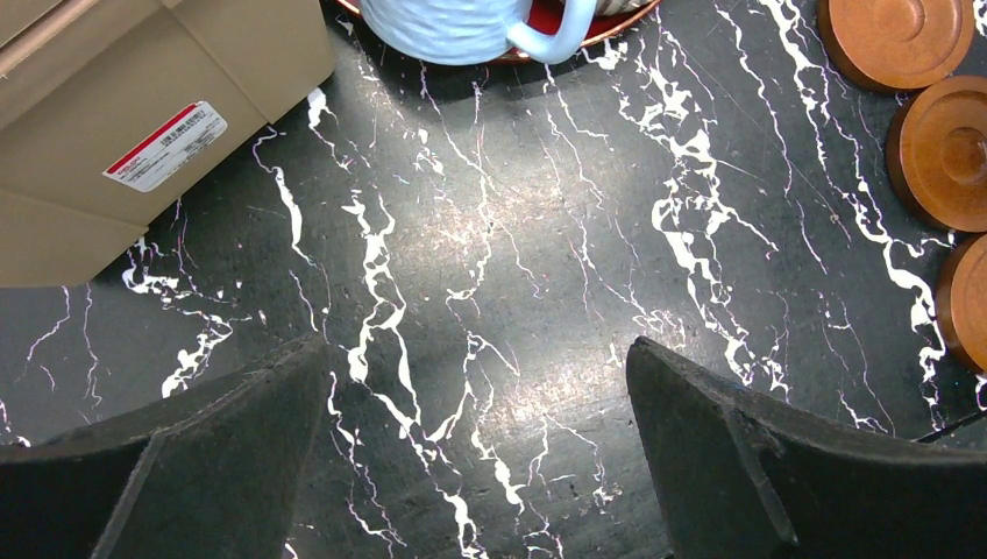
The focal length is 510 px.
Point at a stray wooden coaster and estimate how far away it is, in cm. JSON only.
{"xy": [960, 290], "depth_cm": 33.9}
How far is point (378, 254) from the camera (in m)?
0.310
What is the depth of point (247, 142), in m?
0.304
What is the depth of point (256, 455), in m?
0.104
